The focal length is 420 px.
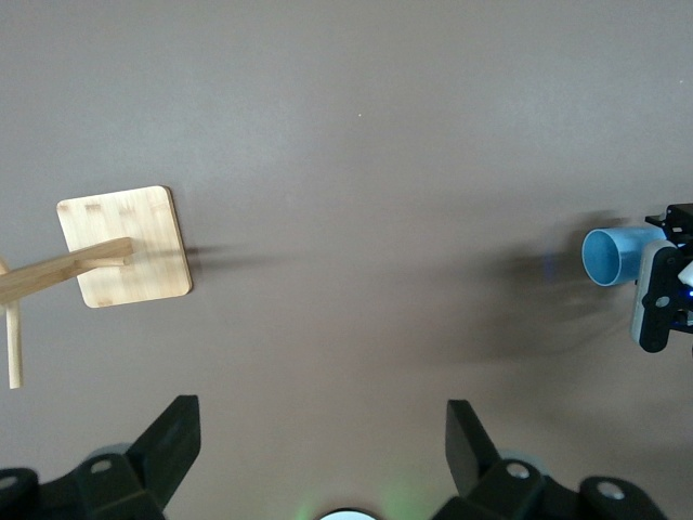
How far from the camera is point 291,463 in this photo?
689 mm

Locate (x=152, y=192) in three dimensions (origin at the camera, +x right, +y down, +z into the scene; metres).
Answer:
(-0.275, -0.100, 0.580)

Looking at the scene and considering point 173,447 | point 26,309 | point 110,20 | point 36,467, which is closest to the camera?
point 173,447

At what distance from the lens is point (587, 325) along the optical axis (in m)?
0.637

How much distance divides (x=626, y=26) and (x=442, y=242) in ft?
1.201

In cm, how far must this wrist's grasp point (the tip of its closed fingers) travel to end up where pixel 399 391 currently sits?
52.1

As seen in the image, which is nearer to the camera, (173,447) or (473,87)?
(173,447)

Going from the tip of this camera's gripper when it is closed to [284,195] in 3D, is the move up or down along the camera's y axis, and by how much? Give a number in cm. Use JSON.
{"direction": "up", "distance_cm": 16.0}

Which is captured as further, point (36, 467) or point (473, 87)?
point (36, 467)

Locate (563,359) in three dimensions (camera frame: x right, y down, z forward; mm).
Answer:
(332, 147, 649)

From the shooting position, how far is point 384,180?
58.8 centimetres

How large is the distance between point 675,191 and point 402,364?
467 millimetres

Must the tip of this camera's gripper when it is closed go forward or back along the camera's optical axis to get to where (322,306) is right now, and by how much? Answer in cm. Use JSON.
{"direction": "forward", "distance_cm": 46.4}

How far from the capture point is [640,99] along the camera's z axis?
1.856 ft

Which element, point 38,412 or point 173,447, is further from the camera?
point 38,412

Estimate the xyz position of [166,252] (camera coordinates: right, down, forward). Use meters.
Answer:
(-0.263, -0.017, 0.600)

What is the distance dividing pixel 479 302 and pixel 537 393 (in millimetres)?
183

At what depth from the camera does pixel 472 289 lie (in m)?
0.623

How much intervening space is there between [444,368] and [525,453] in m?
0.208

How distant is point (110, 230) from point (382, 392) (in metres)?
0.469

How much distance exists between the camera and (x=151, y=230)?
0.592 m

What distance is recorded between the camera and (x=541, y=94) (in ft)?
1.850

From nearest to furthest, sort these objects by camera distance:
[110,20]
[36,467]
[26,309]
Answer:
[110,20], [26,309], [36,467]

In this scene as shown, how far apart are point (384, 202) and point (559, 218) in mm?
253

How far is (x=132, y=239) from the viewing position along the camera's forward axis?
59.5 centimetres

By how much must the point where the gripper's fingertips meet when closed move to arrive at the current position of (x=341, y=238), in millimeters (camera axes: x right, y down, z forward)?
(-2, -99, 442)

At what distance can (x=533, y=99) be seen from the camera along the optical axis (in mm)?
565
